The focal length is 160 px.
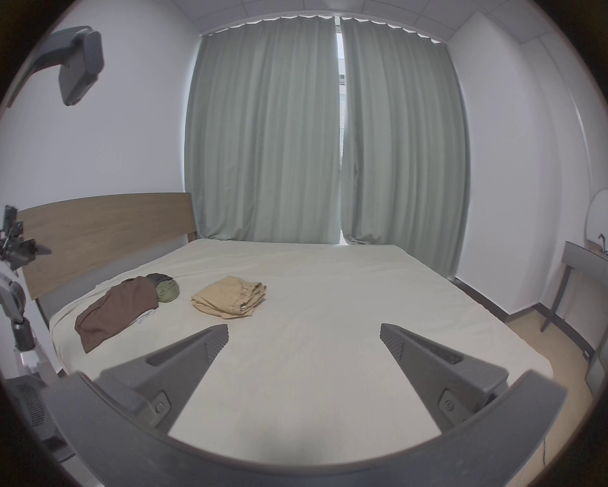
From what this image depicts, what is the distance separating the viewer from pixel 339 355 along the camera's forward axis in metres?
0.37

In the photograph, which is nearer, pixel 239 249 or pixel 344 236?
pixel 239 249

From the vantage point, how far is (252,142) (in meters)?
1.27

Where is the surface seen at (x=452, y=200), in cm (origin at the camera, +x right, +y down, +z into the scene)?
(145.4, -42.5, 122.1)

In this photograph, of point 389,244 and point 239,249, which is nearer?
point 239,249

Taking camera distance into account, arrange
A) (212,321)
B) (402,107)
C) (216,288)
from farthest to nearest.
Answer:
(402,107) → (216,288) → (212,321)

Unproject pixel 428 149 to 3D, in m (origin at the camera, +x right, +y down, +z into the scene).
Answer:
(1.134, -0.853, 1.129)

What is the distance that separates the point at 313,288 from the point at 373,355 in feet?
1.30

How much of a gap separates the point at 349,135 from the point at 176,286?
1.57 m

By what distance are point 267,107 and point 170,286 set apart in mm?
1506

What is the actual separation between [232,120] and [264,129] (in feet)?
1.15

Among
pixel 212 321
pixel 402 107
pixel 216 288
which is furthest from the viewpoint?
pixel 402 107

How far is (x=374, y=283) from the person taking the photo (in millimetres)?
752

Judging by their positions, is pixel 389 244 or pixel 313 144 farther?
pixel 389 244

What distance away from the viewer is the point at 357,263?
3.297 feet

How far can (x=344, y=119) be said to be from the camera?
45.91 inches

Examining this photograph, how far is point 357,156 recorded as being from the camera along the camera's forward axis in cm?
124.9

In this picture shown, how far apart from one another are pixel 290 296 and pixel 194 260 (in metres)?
0.76

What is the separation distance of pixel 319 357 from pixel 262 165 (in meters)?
1.41

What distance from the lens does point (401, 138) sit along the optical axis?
114.9cm

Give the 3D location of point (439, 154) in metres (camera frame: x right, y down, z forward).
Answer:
(1.262, -0.830, 1.126)

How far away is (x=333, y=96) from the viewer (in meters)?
1.11

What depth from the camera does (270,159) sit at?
1307 mm
